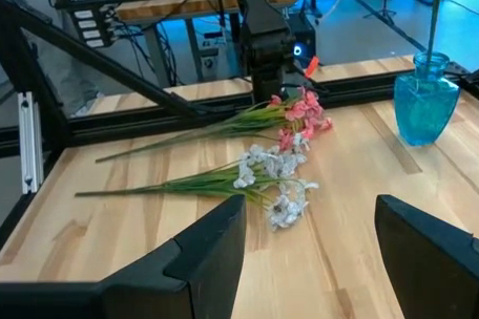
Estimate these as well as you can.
Planning a pinch grasp: is the blue vase narrower than the 20 cm finger gap? True or false? -> true
Please estimate the real-world length of the blue vase, taking its longest visible dimension. -> 12.7 cm
